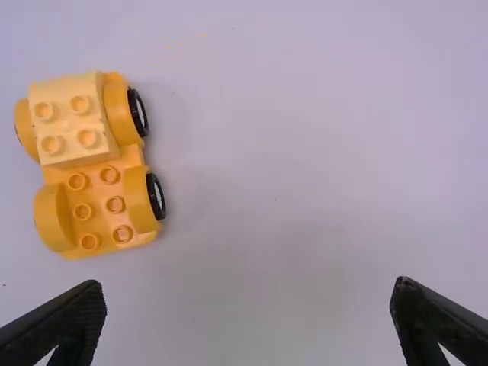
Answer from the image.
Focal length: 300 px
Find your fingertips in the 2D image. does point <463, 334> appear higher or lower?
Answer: lower
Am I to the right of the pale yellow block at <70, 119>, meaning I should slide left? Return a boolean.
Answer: true
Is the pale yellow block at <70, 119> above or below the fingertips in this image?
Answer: above
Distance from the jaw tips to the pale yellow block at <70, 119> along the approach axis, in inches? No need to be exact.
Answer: 3 inches
